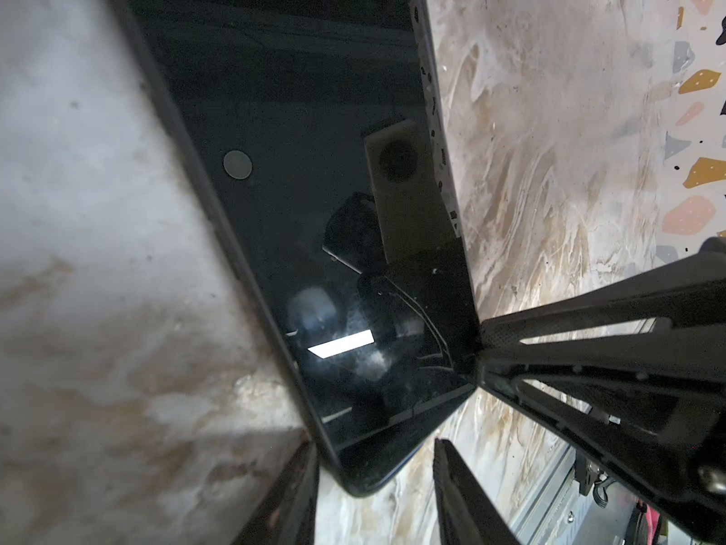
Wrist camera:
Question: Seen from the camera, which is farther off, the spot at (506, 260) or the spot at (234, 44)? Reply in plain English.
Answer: The spot at (506, 260) is further away.

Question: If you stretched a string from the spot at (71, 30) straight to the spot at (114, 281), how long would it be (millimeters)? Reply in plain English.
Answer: It's about 42 millimetres.

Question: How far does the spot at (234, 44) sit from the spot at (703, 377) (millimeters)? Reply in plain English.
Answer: 132 millimetres

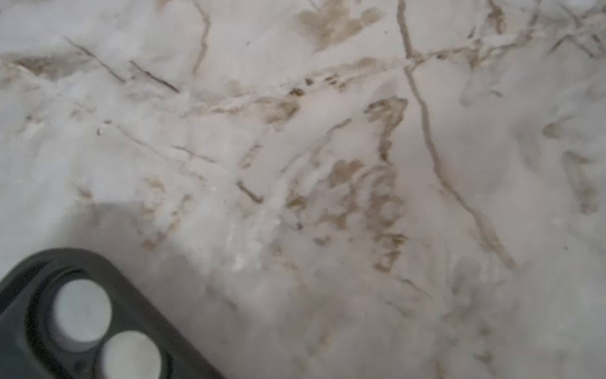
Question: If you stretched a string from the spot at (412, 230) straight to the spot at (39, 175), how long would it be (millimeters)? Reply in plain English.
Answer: It's about 101 millimetres.

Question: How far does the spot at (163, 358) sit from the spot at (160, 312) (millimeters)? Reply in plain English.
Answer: 10 millimetres

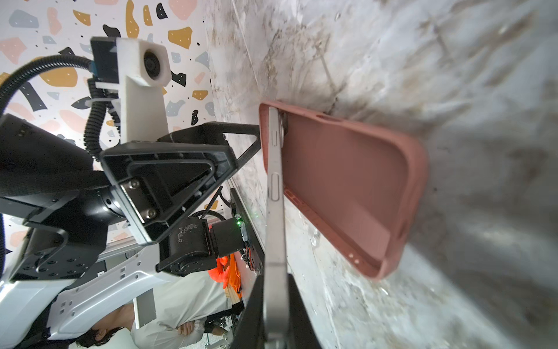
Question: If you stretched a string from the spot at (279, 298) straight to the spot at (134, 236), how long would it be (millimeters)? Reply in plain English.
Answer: It's about 123 millimetres.

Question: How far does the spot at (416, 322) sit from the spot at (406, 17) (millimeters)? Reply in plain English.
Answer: 125 millimetres

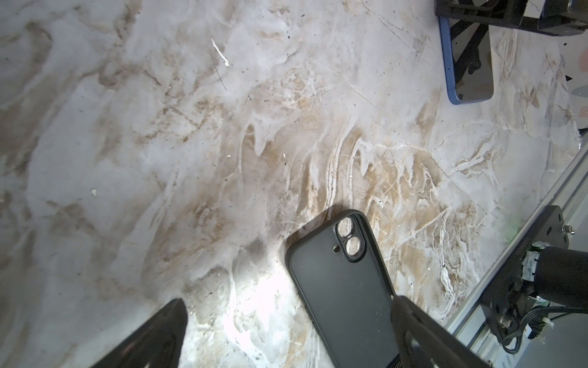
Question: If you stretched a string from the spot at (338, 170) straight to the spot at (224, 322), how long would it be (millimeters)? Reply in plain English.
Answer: It's about 135 millimetres.

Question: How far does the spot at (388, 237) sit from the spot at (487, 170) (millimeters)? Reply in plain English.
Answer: 168 millimetres

